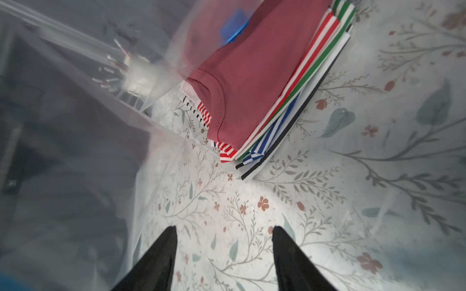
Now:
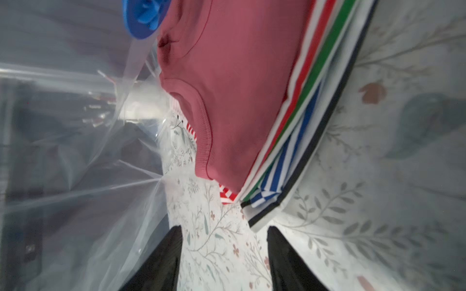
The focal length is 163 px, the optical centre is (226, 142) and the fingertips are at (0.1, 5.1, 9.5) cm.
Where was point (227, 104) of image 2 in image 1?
[240, 93]
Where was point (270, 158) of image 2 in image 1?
[263, 131]
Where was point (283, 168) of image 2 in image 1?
[269, 139]
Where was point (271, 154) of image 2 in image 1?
[264, 127]
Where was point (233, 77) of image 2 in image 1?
[248, 78]
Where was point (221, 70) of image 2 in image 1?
[239, 72]
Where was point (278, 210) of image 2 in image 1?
[259, 169]
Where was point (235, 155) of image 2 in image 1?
[241, 124]
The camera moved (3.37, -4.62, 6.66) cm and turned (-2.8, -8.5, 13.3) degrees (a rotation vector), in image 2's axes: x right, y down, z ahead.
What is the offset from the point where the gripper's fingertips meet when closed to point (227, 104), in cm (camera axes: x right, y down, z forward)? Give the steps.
In image 1: (240, 93)
Lens distortion: small, but non-square pixels can throw off triangulation
Estimated depth ≈ 14.0 cm
Right of the camera ≈ 0.1 cm
Down from the camera ≈ -3.1 cm
From the fingertips = (right, down, depth) − fingertips = (0.1, -3.1, 14.0) − (0.1, 5.1, 9.5) = (0.0, -8.2, 4.5) cm
Would the fingertips close on that exact spot? no
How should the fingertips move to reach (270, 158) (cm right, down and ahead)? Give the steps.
In image 1: (263, 131)
Lens distortion: small
With the camera's turn undone = (263, 131) rotated by (2.8, 8.5, -13.3) degrees = (285, 111)
Shift in y = 111 − 158 = -47 px
Pixels from centre = 111 − 142 = -31 px
Depth = (focal length × move down − pixels from centre × move ahead) / shift = (163 × (-4.62) − (-31) × 6.66) / (-47) = (-753.06 − (-206.46)) / (-47) = -546.6 / (-47) = 11.6 cm
Right of the camera = (x − centre x) × depth / focal length = (270 − 226) × 11.6 / 163 = 3.1 cm
Down from the camera = (y − centre y) × depth / focal length = (158 − 142) × 11.6 / 163 = 1.1 cm
From the fingertips = (right, down, depth) − fingertips = (3.1, 1.1, 11.6) − (0.1, 5.1, 9.5) = (3.0, -4.0, 2.1) cm
Would the fingertips close on that exact spot? no
